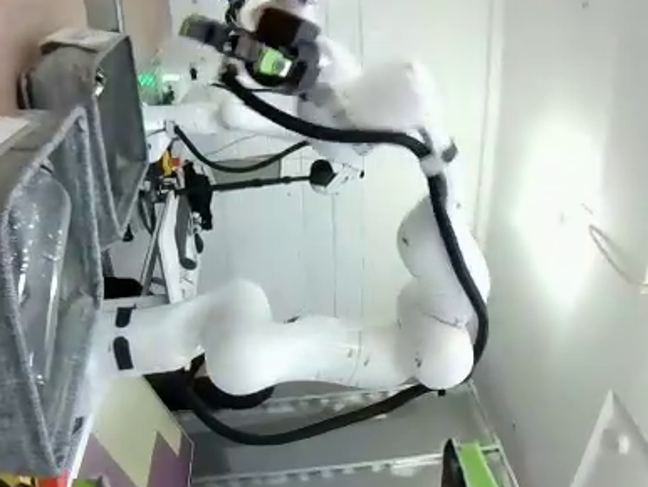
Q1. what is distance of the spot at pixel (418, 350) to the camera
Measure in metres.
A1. 0.89 m.

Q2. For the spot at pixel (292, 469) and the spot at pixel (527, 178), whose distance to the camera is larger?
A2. The spot at pixel (292, 469).

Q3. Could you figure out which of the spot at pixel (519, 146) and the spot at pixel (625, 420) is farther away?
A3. The spot at pixel (519, 146).

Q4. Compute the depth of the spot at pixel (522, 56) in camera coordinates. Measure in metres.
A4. 2.95 m.

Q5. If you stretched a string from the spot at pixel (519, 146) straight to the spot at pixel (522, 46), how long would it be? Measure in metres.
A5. 0.53 m.

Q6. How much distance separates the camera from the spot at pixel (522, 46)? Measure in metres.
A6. 2.92 m.

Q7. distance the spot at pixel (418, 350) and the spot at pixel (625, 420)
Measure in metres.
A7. 1.83 m.

